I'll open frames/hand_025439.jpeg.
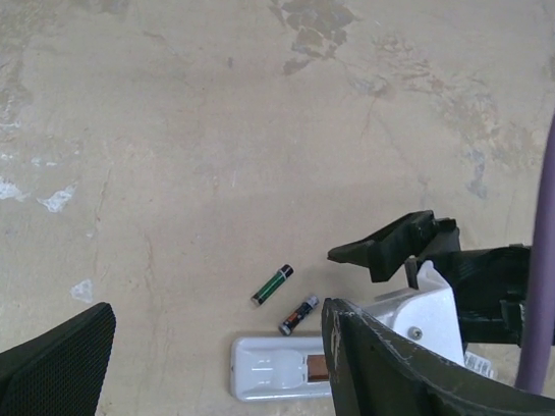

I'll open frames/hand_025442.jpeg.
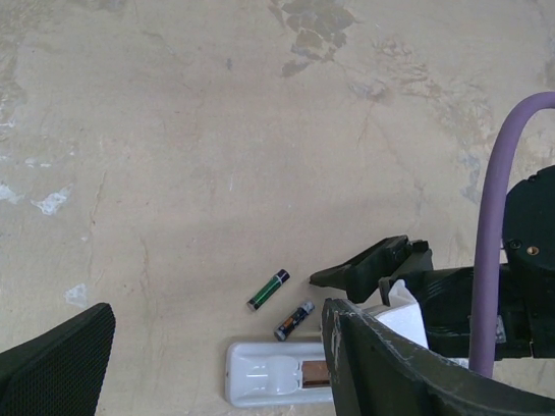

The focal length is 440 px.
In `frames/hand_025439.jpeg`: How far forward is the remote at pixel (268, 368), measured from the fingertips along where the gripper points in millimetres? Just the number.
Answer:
68
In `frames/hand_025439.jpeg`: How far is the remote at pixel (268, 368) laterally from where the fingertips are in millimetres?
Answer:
right 25
